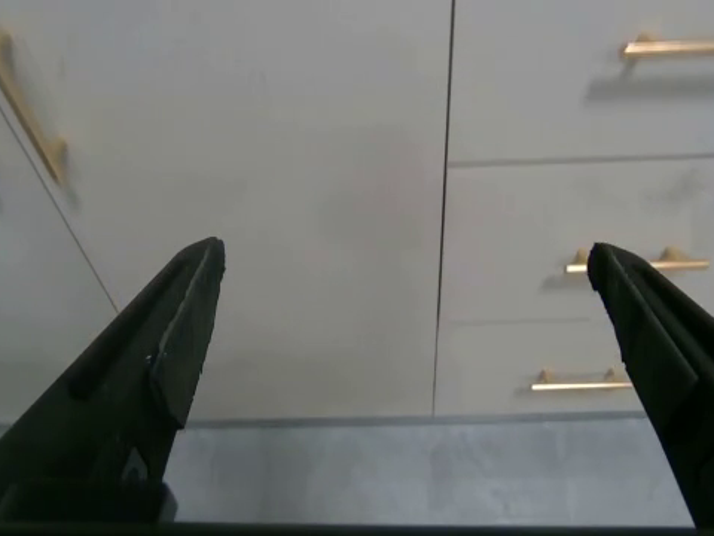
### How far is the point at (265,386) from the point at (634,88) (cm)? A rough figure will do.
Close to 50 cm.

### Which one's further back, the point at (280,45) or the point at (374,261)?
The point at (374,261) is further.

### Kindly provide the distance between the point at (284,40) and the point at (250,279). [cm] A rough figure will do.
My estimate is 23 cm.

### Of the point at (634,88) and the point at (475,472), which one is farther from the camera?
The farther one is the point at (475,472).

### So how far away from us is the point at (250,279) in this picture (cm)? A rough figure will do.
Approximately 49 cm.

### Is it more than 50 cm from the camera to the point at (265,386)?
yes

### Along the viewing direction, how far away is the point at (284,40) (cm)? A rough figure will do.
The depth is 33 cm.

